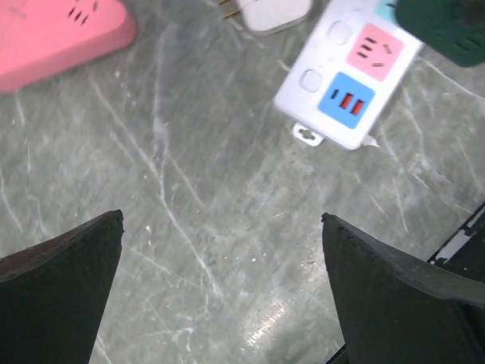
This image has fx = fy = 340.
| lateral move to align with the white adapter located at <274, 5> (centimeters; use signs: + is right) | 3.6 |
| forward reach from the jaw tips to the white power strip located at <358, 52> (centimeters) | 16.3 |
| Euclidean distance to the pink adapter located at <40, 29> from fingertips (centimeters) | 23.6 |
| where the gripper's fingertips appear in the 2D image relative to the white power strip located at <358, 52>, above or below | below |
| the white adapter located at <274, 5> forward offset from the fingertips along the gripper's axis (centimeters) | 20.5 |
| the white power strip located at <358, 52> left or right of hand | right |
